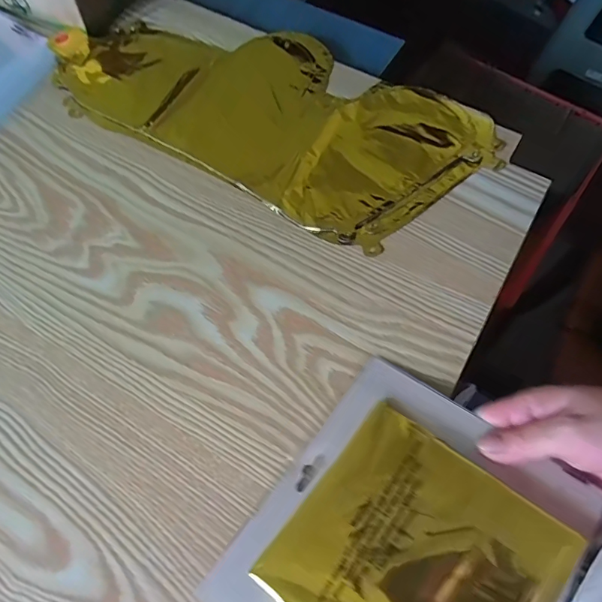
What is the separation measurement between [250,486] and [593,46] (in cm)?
183.2

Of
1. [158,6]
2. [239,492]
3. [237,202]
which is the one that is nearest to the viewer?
[239,492]

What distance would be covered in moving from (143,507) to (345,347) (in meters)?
0.18

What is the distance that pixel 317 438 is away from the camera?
32.4cm

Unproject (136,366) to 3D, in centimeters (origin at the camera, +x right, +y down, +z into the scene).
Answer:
(-12.4, 4.9, 34.9)

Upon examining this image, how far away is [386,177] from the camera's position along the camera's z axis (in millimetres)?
427

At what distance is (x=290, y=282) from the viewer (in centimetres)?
38.1

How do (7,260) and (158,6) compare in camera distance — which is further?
(158,6)

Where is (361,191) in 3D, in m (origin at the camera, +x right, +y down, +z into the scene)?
(0.054, -0.097, 0.414)

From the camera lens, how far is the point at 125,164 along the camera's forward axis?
43.9 centimetres

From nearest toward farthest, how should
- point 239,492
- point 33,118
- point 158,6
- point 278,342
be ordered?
point 239,492 < point 278,342 < point 33,118 < point 158,6

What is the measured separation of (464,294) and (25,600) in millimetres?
364

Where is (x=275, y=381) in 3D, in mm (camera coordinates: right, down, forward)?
(-19, 60, 343)

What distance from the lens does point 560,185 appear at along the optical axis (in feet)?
3.27

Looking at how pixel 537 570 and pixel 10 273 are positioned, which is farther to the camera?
pixel 10 273

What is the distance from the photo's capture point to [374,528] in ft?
0.90

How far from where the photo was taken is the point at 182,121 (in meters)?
0.46

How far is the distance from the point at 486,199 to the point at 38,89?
464 mm

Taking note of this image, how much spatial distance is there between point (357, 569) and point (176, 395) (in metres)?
0.17

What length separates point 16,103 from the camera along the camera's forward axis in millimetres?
475

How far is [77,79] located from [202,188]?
0.21 m

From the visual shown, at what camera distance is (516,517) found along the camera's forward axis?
27.0 centimetres
